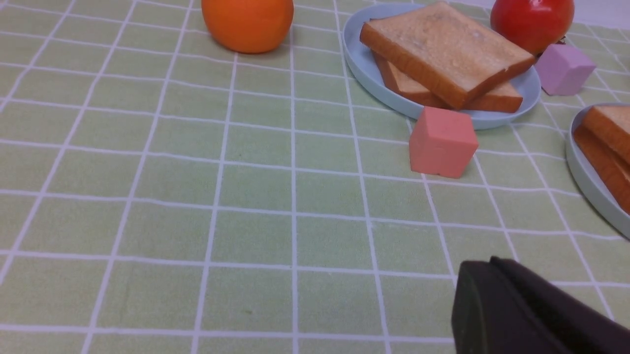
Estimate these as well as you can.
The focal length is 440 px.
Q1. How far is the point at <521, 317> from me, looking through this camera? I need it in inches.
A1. 3.3 inches

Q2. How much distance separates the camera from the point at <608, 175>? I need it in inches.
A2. 13.8 inches

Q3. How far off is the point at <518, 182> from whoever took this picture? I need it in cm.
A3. 33.6 centimeters

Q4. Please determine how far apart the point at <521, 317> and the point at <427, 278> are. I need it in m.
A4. 0.182 meters

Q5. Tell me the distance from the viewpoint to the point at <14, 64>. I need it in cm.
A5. 32.3 centimeters

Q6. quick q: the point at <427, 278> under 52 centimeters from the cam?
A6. yes

